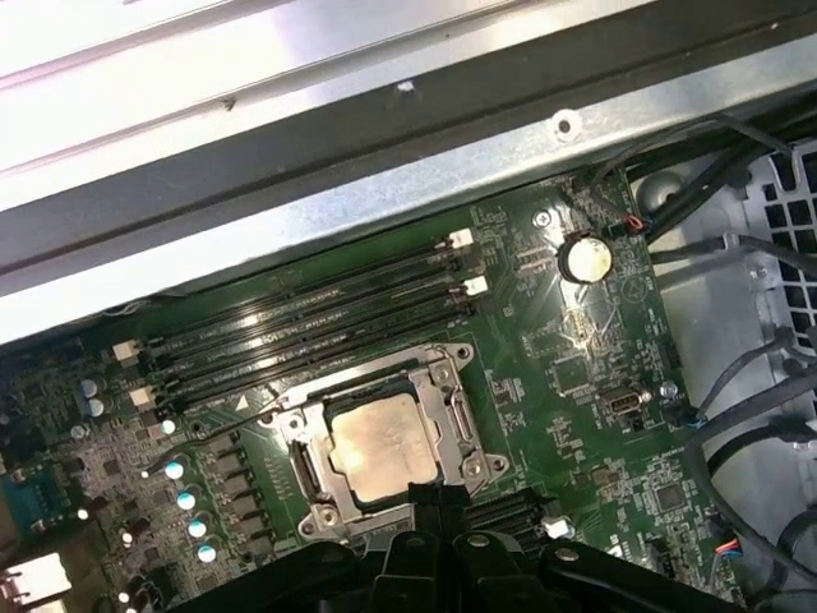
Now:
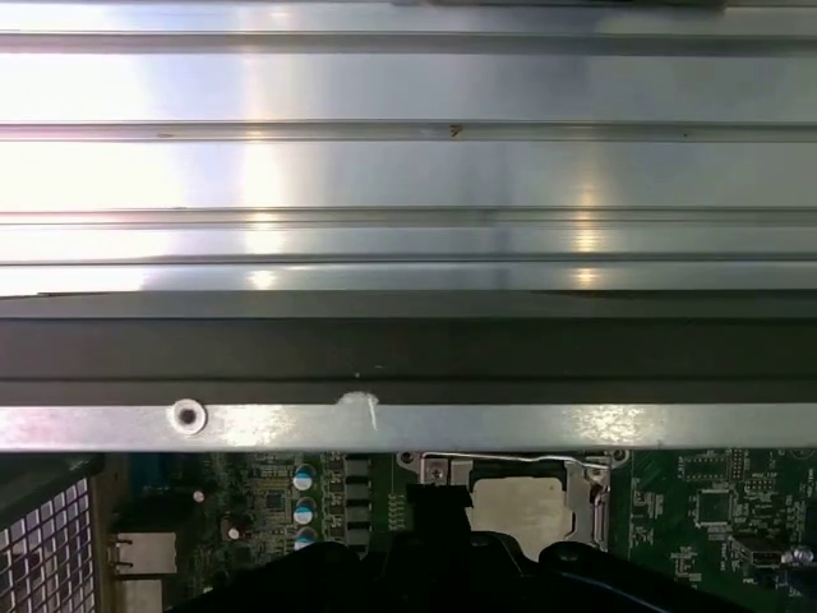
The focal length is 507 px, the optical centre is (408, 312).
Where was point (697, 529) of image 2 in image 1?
[563, 398]
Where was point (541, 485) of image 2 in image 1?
[394, 405]
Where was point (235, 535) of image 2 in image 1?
[129, 538]
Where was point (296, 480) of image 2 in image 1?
[168, 471]
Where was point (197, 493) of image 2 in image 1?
[80, 512]
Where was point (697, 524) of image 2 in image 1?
[561, 394]
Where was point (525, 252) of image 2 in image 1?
hidden
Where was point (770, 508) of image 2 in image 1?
[624, 357]
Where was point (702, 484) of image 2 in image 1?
[553, 356]
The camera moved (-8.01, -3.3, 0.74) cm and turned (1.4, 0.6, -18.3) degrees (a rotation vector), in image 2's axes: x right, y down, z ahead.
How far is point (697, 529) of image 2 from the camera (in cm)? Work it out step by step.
In image 1: (563, 398)
Lens distortion: small
Without the rotation = (563, 398) rotated by (-1.4, -0.6, 18.3) degrees = (521, 454)
Parallax in x = 521 - 697 = -176 px
Pixels from centre = 521 - 408 = 113 px
Depth = (focal length * move right - pixels from centre * move ahead) / parallax = (507 * (-8.01) - 113 * 0.74) / (-176) = (-4061.07 - 83.62) / (-176) = -4144.69 / (-176) = 23.5 cm
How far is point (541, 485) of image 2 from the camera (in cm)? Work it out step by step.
In image 1: (394, 405)
Lens distortion: small
Without the rotation = (394, 405) rotated by (-1.4, -0.6, 18.3) degrees = (358, 408)
Parallax in x = 358 - 541 = -183 px
Pixels from centre = 358 - 408 = -50 px
Depth = (focal length * move right - pixels from centre * move ahead) / parallax = (507 * (-8.01) - (-50) * 0.74) / (-183) = (-4061.07 - (-37)) / (-183) = -4024.07 / (-183) = 22.0 cm
